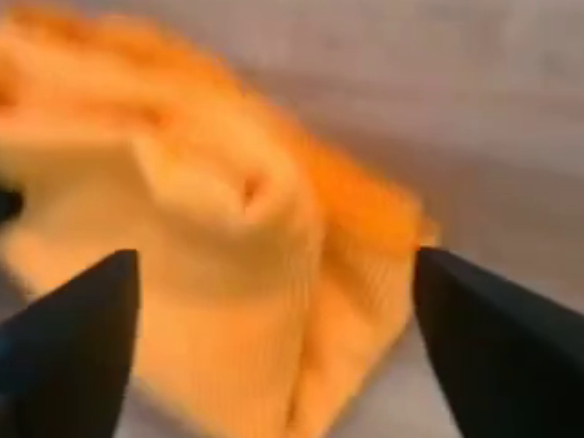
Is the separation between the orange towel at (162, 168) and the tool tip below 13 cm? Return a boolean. true
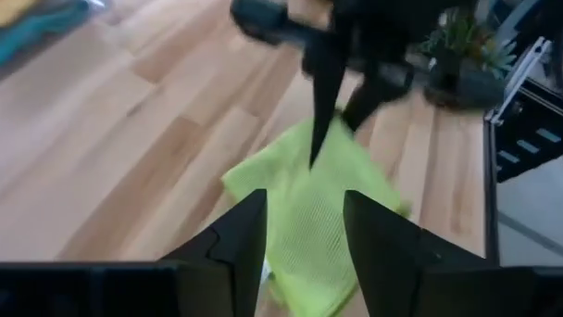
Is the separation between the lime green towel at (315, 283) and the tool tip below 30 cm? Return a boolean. true
